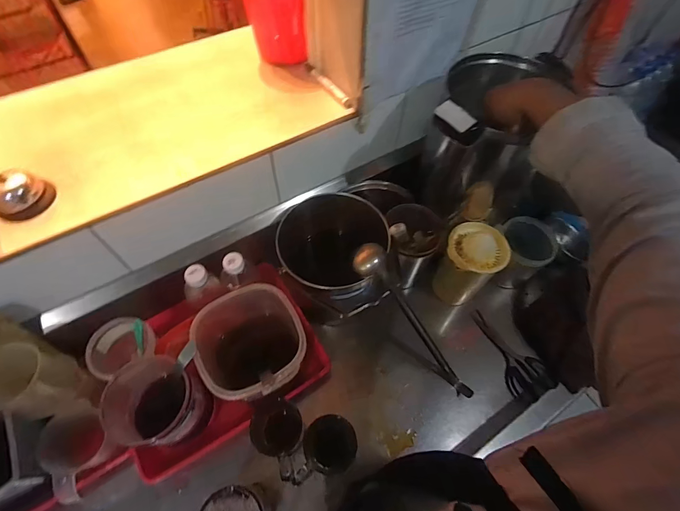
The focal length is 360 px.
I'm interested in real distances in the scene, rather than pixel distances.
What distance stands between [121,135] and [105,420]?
0.459 meters

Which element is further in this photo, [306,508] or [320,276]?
[320,276]

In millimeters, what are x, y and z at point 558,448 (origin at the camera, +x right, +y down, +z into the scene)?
(149, 131, 242)

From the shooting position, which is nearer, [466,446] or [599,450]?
[599,450]

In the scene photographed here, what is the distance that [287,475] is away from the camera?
0.524m

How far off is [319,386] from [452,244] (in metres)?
0.383

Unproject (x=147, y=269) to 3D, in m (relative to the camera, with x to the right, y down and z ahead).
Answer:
(-0.343, 0.025, 0.633)

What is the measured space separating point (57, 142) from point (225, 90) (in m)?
0.298

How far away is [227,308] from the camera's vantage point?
60.3 centimetres

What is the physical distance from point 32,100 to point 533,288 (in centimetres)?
104.5

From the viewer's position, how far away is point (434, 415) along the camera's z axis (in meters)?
0.677

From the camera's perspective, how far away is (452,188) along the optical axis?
69.3cm

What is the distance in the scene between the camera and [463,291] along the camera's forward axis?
774mm

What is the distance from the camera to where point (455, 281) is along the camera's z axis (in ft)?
2.554

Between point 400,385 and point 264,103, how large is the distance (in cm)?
61.2

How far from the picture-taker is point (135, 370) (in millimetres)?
554

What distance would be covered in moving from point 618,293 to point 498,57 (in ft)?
1.548

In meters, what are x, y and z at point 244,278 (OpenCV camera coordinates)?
(-0.181, 0.043, 0.675)

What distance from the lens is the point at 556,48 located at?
0.749 meters

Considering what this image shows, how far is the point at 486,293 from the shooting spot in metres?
0.858

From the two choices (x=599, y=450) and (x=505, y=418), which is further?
(x=505, y=418)
